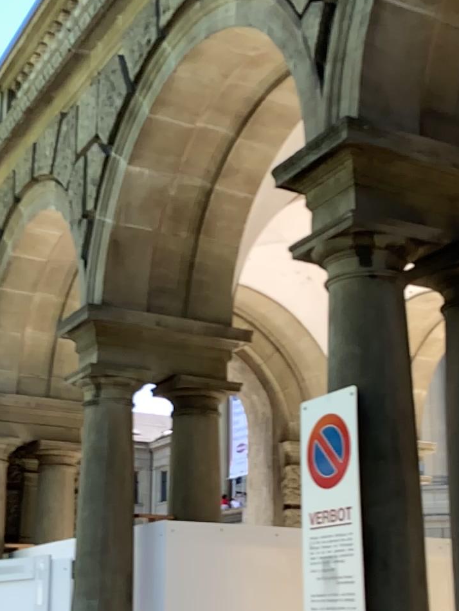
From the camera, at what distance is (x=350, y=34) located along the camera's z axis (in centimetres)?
464

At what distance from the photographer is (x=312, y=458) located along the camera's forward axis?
13.7 ft

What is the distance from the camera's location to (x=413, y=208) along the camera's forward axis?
4646mm

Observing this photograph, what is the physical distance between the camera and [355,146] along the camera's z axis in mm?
4488

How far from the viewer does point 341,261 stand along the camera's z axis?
14.6ft

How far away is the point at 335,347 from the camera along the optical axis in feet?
14.4

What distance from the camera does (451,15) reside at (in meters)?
4.79
